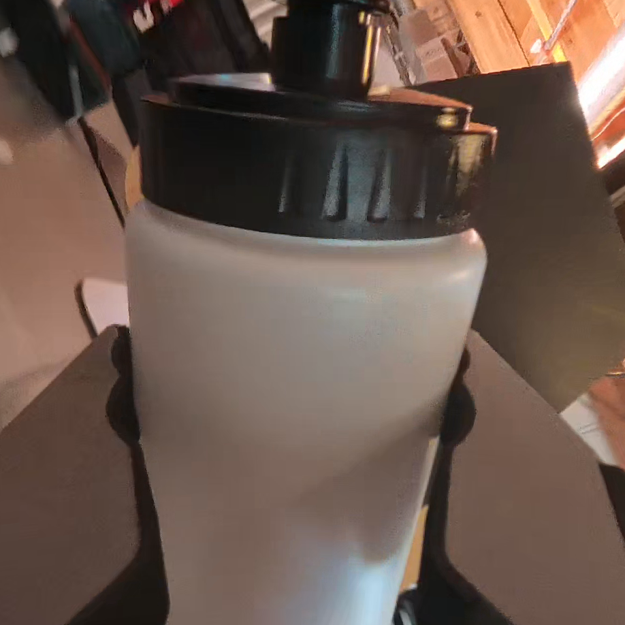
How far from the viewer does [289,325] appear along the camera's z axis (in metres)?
0.087

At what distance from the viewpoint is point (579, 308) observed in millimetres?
508

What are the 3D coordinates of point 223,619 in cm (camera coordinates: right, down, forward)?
(-1.9, 6.7, 11.0)

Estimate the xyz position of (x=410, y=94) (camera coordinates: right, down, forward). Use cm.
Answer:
(1.7, -3.8, 10.6)

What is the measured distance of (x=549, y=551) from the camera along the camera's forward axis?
7.2 cm

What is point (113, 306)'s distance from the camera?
0.423 m

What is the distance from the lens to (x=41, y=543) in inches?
2.73

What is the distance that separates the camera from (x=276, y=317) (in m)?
0.086

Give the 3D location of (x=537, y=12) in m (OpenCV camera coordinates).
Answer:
(1.616, -2.109, 4.340)

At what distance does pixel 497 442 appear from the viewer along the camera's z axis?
0.304ft

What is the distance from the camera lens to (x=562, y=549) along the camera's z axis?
0.237 feet

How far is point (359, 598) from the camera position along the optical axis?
114 millimetres
